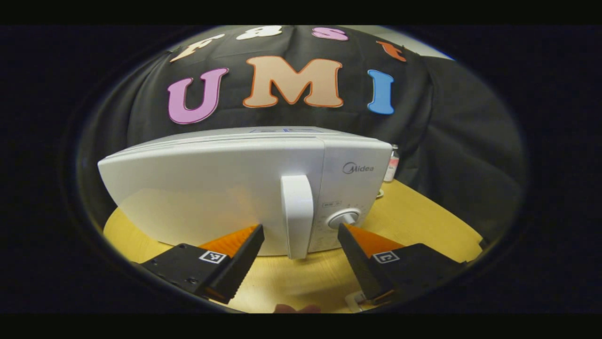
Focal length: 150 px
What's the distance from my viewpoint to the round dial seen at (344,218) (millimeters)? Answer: 154 mm.
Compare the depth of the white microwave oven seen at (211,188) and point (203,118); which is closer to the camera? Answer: The white microwave oven seen at (211,188).
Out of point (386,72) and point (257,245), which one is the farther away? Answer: Point (386,72).
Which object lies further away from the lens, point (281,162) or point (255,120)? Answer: Point (255,120).
